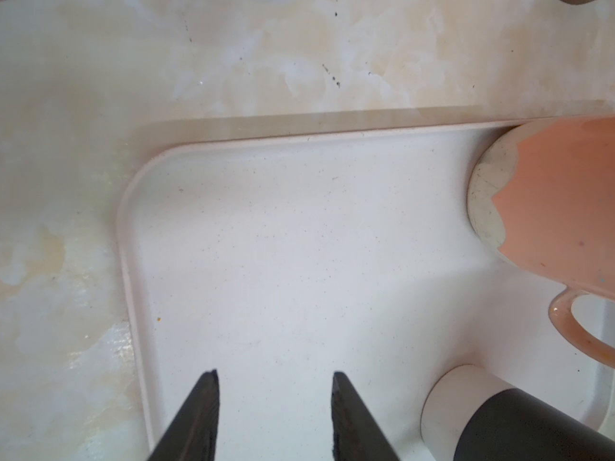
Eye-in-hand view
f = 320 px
The lateral offset of the tray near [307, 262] from the gripper fingertips is 18 mm right.
The along-axis distance from the fingertips to the tray works out to 85 mm.
